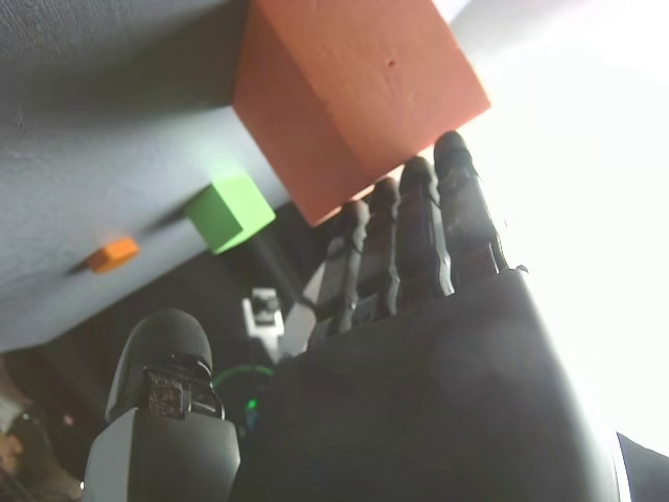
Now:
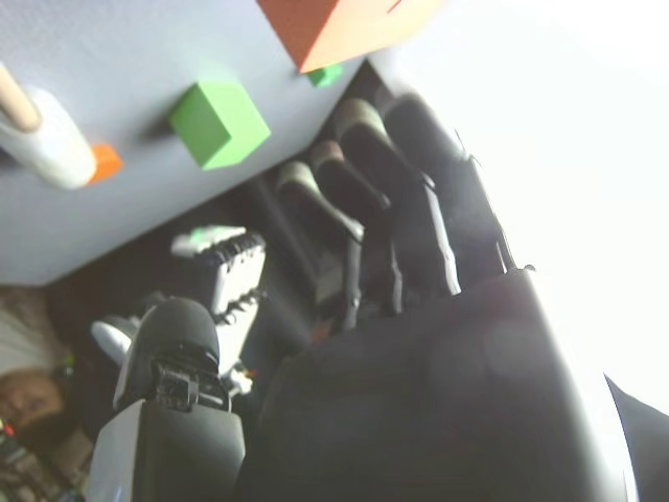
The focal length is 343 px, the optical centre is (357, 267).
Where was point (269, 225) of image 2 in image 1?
[262, 273]
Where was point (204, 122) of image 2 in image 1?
[217, 215]
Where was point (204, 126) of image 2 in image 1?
[217, 218]
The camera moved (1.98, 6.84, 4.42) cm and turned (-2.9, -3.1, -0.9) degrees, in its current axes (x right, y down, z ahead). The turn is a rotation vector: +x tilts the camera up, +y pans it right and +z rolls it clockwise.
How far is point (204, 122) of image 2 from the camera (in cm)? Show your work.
In image 1: (217, 215)
Lens distortion: small
Without the rotation = (217, 215) rotated by (2.9, 3.1, 0.9) degrees = (238, 196)
Shift in y = 196 - 122 = 74 px
Pixels from centre = 196 - 267 = -71 px
Depth = (focal length · move down - pixels from centre · move ahead) / shift = (343 · 6.84 - (-71) · 4.42) / 74 = (2346.12 - (-313.82)) / 74 = 2659.94 / 74 = 35.9 cm
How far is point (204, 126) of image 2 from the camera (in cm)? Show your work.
In image 1: (217, 218)
Lens distortion: small
Without the rotation = (217, 218) rotated by (2.9, 3.1, 0.9) degrees = (238, 199)
Shift in y = 199 - 126 = 73 px
Pixels from centre = 199 - 267 = -68 px
Depth = (focal length · move down - pixels from centre · move ahead) / shift = (343 · 6.84 - (-68) · 4.42) / 73 = (2346.12 - (-300.56)) / 73 = 2646.68 / 73 = 36.3 cm
